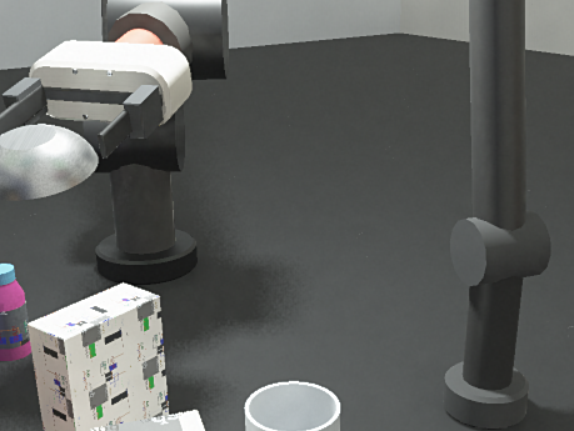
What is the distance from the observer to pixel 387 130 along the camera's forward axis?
6.268 feet

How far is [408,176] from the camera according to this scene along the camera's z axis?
5.040 feet

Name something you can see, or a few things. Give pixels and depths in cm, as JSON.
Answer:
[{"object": "bottle", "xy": [5, 314], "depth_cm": 85.3}, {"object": "bowl", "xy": [33, 163], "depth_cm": 60.1}, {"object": "box", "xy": [95, 385], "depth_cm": 58.2}]

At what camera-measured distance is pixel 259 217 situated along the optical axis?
51.83 inches

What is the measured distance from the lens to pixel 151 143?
101.3cm

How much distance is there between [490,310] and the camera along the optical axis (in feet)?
2.33

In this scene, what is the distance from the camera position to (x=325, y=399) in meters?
0.65

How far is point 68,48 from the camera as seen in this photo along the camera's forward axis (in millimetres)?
746
